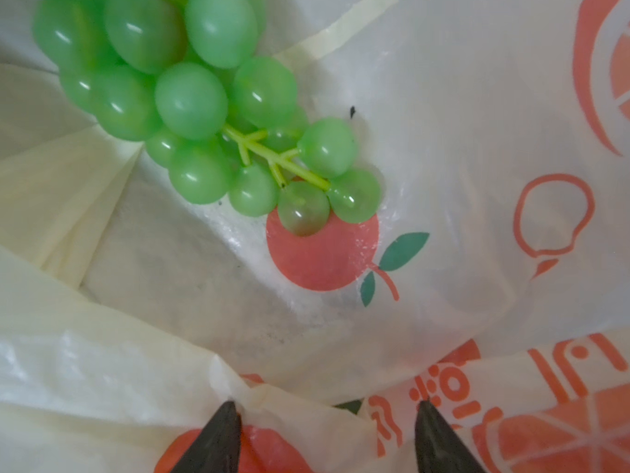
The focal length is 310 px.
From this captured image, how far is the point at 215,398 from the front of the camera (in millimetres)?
98

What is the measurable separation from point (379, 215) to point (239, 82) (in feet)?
0.224

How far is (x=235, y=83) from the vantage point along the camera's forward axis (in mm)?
97

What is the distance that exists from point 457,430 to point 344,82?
133 mm

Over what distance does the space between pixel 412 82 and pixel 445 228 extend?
0.184 feet

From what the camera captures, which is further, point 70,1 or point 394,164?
point 394,164

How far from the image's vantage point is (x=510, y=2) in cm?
12.4

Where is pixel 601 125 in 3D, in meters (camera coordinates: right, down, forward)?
(0.124, -0.045, 0.132)

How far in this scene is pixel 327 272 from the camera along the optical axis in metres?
0.127

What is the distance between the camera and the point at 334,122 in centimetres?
10.8

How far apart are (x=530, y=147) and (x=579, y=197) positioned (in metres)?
0.032

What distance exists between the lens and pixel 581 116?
132 mm

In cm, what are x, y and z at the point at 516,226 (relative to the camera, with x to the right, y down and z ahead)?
(8.6, -0.4, 13.0)

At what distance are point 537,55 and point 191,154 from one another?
5.60 inches

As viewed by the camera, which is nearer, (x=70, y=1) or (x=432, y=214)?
(x=70, y=1)

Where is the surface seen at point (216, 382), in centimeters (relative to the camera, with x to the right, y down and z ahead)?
(-3.1, 4.3, 9.8)

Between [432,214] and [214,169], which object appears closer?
[214,169]

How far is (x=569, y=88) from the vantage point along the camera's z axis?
130mm

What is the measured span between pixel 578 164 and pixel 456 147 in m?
0.059

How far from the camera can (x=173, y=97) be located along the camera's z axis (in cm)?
8.9

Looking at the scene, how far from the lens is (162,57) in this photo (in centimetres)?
9.1
